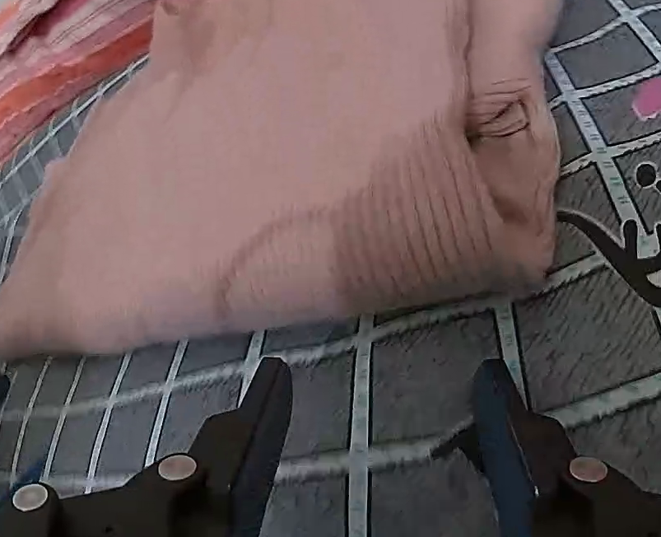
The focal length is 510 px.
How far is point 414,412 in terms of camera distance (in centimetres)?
12.5

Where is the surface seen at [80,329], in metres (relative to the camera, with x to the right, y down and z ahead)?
(-0.123, 0.031, 0.227)

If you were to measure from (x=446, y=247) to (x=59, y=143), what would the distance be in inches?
17.65

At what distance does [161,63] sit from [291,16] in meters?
0.122

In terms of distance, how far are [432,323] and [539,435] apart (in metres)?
0.058

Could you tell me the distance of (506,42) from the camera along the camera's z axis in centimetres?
17.1

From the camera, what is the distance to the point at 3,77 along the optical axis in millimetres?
532

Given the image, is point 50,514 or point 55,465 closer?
point 50,514

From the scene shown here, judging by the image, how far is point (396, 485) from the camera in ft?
0.380

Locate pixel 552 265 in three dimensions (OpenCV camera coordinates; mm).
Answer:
(59, 0, 127)

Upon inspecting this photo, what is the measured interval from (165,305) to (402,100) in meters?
0.119

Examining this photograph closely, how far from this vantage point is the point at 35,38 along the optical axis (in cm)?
47.8

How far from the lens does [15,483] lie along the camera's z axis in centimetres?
21.5

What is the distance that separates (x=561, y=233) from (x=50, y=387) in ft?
0.842

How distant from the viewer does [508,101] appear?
15.6 centimetres

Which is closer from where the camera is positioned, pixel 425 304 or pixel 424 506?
pixel 424 506

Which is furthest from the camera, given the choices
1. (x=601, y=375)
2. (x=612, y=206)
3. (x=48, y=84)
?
(x=48, y=84)

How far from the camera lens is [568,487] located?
0.070 meters

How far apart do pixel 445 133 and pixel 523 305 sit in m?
0.060

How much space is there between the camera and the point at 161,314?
0.194 m

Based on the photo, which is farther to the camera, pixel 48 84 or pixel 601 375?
pixel 48 84

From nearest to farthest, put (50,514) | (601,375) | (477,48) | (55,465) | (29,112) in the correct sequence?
(50,514)
(601,375)
(477,48)
(55,465)
(29,112)

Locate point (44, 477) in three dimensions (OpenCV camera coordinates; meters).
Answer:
(-0.140, 0.101, 0.202)
